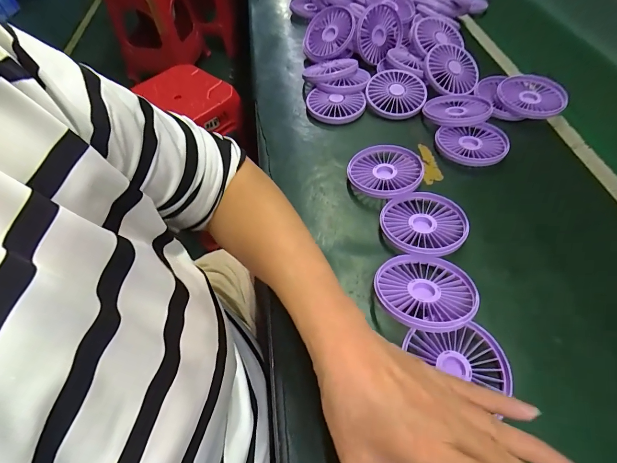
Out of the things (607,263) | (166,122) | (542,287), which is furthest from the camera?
(607,263)

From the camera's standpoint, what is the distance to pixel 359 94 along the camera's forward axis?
0.490 meters

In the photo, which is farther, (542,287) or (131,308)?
(542,287)

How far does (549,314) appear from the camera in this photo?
29.9cm

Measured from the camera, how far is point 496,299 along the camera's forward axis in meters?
0.322

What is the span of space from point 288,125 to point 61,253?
14.78 inches

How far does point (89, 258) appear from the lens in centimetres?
16.3

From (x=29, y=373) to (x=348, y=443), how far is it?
0.166 meters

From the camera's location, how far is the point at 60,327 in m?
0.142

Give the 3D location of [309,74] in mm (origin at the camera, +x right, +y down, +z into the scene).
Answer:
(1, -244, 511)

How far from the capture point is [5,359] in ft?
0.412

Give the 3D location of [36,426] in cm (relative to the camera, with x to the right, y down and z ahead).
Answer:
(-10.7, 7.7, 12.9)

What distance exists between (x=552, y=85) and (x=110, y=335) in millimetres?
612

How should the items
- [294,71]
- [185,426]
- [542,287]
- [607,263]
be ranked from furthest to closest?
1. [294,71]
2. [607,263]
3. [542,287]
4. [185,426]

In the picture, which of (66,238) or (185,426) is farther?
(185,426)

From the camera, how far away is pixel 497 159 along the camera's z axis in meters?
0.409

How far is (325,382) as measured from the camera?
206 millimetres

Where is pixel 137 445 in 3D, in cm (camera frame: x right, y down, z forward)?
(-8.5, 10.7, 16.3)

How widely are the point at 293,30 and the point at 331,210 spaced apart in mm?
419

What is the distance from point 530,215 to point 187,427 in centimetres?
46.0

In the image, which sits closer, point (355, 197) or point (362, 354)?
point (362, 354)

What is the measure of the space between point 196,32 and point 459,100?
1535mm

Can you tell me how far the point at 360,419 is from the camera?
191mm
